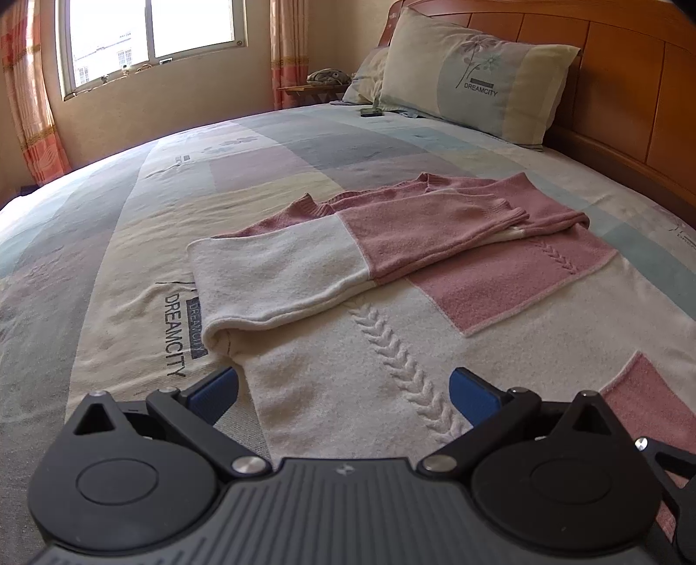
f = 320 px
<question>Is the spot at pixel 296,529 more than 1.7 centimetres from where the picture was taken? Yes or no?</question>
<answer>yes</answer>
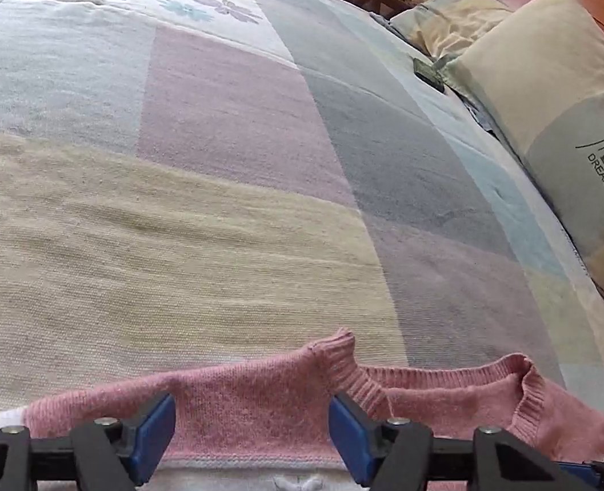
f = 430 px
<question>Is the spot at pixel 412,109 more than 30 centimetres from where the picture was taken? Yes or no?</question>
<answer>yes</answer>
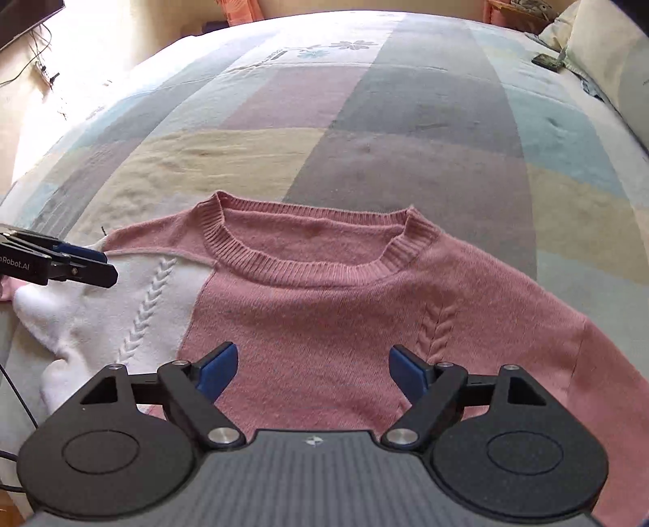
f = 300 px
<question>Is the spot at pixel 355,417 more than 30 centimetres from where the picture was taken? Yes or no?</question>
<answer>no</answer>
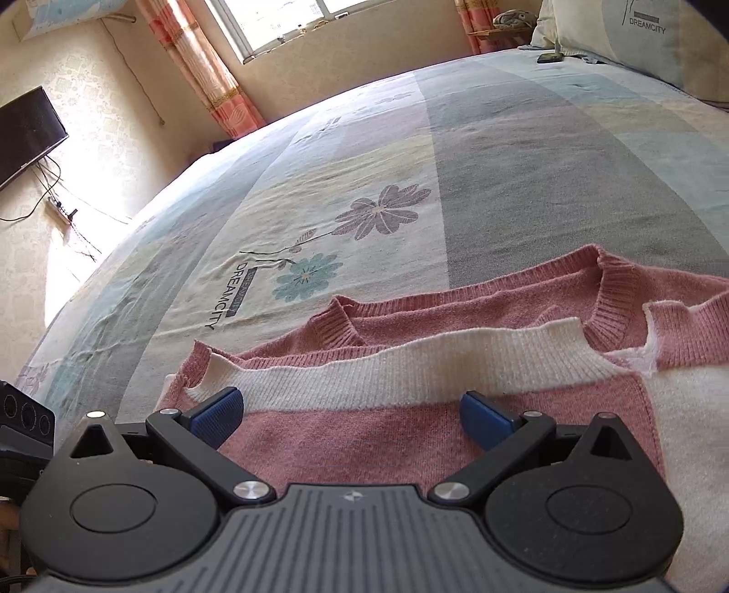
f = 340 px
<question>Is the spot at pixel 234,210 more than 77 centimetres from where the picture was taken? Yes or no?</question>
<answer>no</answer>
